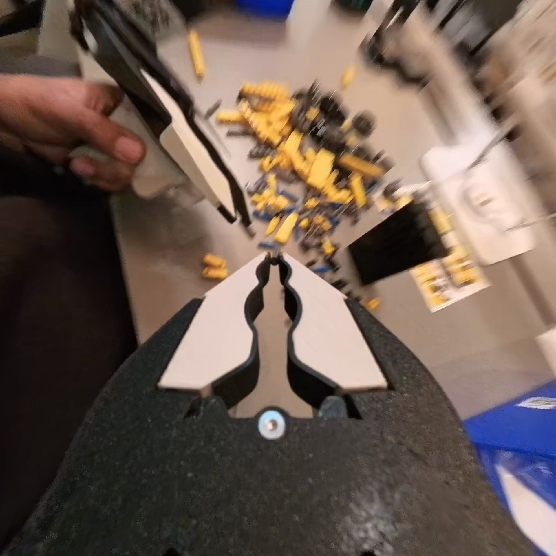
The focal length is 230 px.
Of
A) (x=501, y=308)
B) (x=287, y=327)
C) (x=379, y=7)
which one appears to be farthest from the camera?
(x=379, y=7)

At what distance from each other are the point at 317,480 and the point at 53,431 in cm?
21.3

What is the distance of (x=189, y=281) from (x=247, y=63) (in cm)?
34.9

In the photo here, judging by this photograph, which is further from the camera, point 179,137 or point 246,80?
point 246,80

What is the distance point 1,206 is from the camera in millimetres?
156

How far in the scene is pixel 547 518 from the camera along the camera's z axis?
0.27m

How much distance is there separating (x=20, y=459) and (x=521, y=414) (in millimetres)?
456

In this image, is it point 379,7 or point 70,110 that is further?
point 379,7

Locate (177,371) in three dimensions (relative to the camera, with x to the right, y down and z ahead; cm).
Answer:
(-2.9, 2.7, 6.8)

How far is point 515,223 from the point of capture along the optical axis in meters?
0.43

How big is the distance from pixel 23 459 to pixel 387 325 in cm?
33.3

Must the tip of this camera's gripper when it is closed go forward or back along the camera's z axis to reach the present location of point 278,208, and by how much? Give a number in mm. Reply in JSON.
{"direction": "forward", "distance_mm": 133}

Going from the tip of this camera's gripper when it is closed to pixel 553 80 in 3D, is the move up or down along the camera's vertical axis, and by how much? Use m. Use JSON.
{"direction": "up", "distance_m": 0.207}

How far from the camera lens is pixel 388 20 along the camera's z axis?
0.53 metres

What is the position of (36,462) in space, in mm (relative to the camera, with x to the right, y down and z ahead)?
(-155, 118, 150)

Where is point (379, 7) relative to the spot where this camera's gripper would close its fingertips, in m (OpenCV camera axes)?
(0.234, -0.608, 0.384)

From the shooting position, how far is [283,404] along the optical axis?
0.753ft

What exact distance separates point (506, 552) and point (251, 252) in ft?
0.81

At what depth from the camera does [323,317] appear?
0.286 ft

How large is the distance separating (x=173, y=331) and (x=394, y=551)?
74 mm

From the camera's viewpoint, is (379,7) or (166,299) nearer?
(166,299)

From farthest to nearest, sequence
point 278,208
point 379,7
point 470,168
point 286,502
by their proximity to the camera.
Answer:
point 379,7 > point 470,168 > point 278,208 > point 286,502

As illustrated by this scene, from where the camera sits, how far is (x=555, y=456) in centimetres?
18.1

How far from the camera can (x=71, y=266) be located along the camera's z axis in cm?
19.7

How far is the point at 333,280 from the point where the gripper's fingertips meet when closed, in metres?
0.15

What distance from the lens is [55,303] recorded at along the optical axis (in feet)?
0.59

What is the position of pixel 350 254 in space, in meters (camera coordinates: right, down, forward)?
(0.094, -0.031, 0.302)
